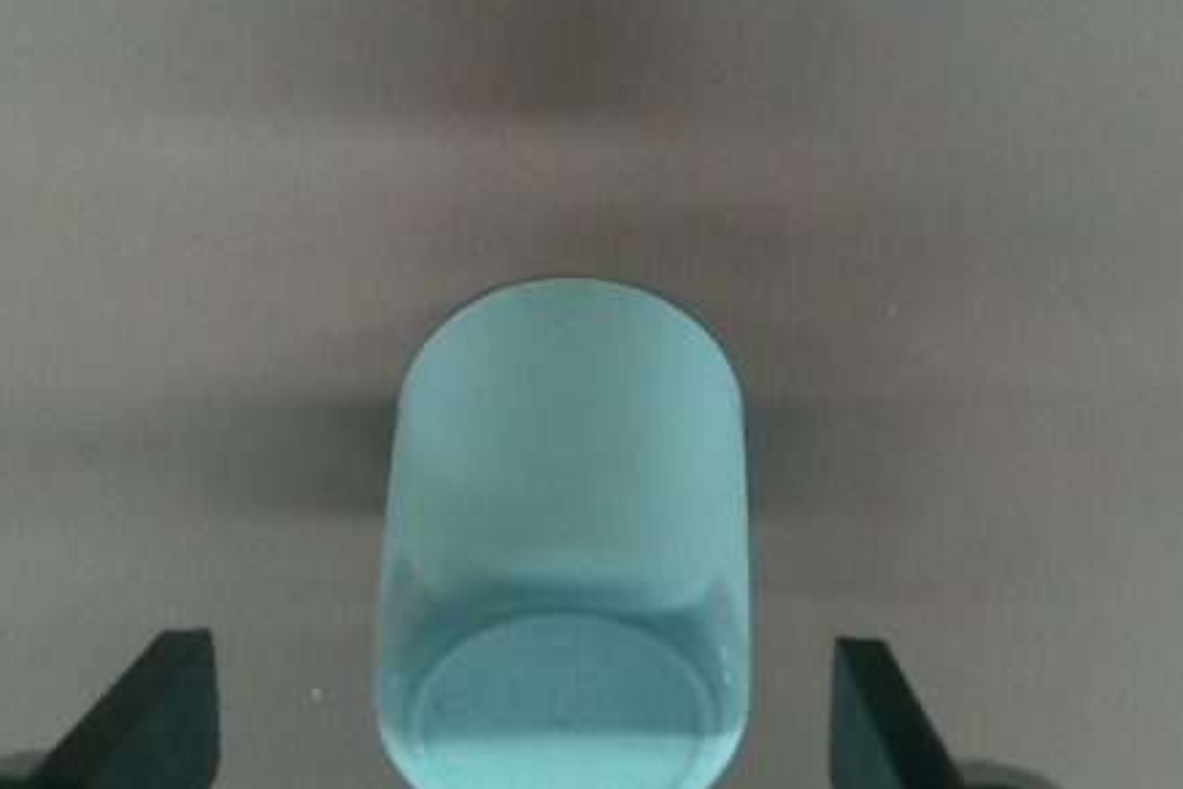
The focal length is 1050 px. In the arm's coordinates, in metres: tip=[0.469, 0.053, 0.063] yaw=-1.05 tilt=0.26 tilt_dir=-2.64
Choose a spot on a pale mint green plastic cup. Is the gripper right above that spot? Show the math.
Pale mint green plastic cup: at (563, 563)
Spot straight below the gripper: (534, 663)
Gap right in the picture ≈ 0.005 m
Gap up in the picture ≈ 0.025 m
Picture right, in the arm's axes = (cos(yaw), sin(yaw)) = (cos(-1.05), sin(-1.05)) = (0.498, -0.867)
Picture up, in the arm's axes = (-sin(yaw), cos(yaw)) = (0.867, 0.498)
Move = gap right × picture right + gap up × picture up = 0.005 × (0.498, -0.867) + 0.025 × (0.867, 0.498) = (0.024, 0.008) m
Goal = tip + move = (0.469, 0.053) + (0.024, 0.008) = (0.493, 0.061) m
Length of the move = √(0.024² + 0.008²) = 0.025 m
Lined up (within 0.02 m)? 0.025 ≥ 0.02, so no
